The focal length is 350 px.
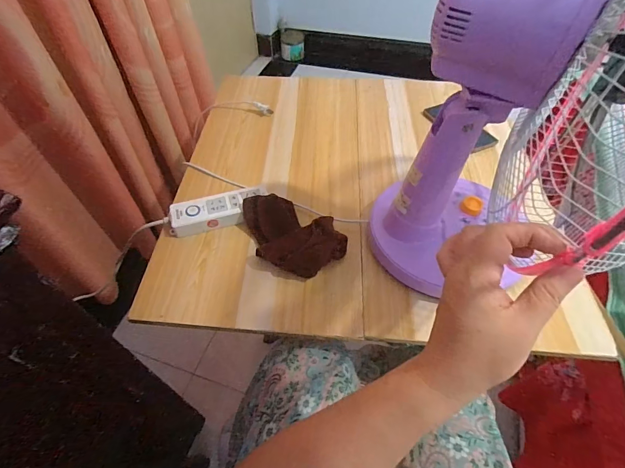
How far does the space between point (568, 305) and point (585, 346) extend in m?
0.06

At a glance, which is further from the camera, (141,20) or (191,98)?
(191,98)

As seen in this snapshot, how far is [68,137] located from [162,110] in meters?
0.28

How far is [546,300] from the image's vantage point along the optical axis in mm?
238

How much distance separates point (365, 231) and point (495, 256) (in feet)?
1.22

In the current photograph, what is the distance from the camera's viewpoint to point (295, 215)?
0.61 m

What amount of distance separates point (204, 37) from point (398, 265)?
1.63 meters

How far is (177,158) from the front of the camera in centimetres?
109.4

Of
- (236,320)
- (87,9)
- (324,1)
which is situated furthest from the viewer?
(324,1)

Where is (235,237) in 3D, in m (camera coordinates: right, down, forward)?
(-0.135, 0.006, 0.596)

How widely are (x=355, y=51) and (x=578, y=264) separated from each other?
207.5 centimetres

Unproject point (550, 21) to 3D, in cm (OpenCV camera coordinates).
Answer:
(19.4, -17.5, 29.9)

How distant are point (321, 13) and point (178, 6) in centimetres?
145.6

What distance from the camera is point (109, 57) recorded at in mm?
797

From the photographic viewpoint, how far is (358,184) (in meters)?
0.69

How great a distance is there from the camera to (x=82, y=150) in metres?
0.80

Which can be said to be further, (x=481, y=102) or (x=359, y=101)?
(x=359, y=101)

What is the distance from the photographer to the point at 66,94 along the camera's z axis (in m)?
0.71

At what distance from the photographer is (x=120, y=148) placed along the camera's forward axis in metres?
0.91

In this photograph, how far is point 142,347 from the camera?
901 mm

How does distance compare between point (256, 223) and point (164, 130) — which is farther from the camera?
point (164, 130)

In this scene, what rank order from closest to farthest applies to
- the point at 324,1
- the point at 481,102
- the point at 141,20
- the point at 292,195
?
the point at 481,102 → the point at 292,195 → the point at 141,20 → the point at 324,1

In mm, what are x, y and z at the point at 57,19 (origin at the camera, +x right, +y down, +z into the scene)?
(-502, -421, 660)
